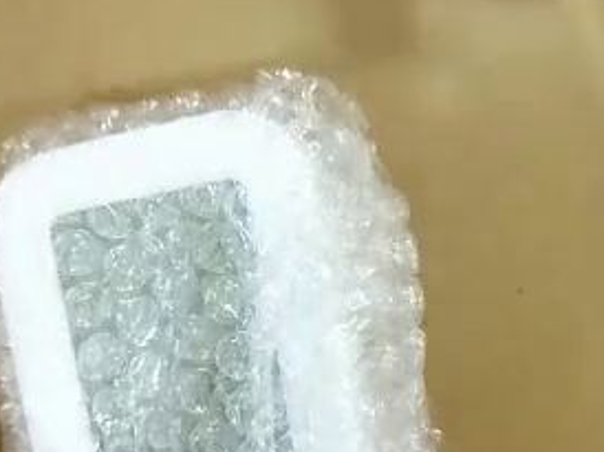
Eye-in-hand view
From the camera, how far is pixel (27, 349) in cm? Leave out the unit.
14.9
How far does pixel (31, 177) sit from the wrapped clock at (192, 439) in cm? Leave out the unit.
6.0
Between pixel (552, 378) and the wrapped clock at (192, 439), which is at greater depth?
pixel (552, 378)
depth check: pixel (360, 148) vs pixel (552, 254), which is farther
pixel (552, 254)
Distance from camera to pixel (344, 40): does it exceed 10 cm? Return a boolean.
True
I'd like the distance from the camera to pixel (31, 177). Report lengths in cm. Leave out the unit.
14.9
